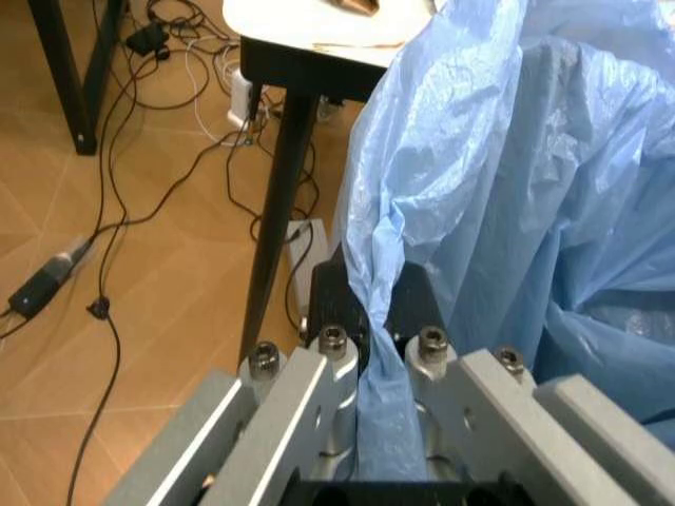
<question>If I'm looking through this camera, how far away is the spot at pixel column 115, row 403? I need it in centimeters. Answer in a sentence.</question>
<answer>Seen from the camera, the spot at pixel column 115, row 403 lies at a depth of 82.8 centimeters.</answer>
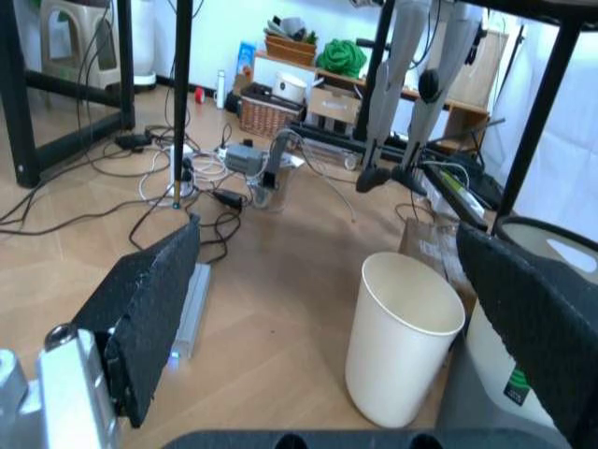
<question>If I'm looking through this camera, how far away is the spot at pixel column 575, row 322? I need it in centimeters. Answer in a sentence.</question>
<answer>Seen from the camera, the spot at pixel column 575, row 322 lies at a depth of 7.4 centimeters.</answer>
